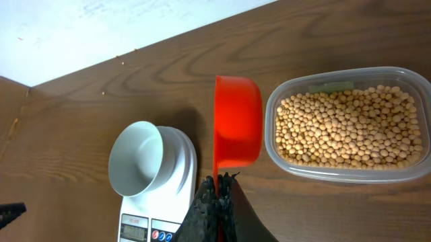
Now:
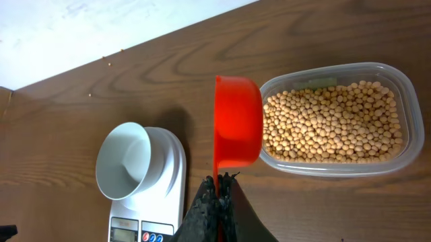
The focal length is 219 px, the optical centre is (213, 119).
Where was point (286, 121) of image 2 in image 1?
[300, 124]
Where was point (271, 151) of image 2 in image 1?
[284, 154]
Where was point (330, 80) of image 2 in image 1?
[346, 84]
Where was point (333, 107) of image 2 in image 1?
[348, 112]
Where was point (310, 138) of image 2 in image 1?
[324, 142]
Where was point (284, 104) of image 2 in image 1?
[298, 107]
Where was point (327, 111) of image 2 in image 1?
[343, 115]
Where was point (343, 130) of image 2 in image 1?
[359, 135]
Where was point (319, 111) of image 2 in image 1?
[334, 115]
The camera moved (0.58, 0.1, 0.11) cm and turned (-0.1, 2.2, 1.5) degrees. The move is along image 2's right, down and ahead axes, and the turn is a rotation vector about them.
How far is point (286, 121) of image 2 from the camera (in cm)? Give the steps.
Match in image 1: (300, 124)
Lens distortion: small
Corrected for the turn = (300, 124) rotated by (0.1, -2.2, -1.5) degrees = (290, 121)
Shift in x = 290 - 286 = 4 px, too small to triangulate
Depth by eye ≈ 26.8 cm
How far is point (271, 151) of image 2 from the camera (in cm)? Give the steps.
Match in image 1: (284, 154)
Lens distortion: small
Corrected for the turn = (284, 154) rotated by (0.1, -2.2, -1.5) degrees = (276, 151)
Shift in x = 276 - 271 = 5 px, too small to triangulate
Depth by eye ≈ 25.8 cm
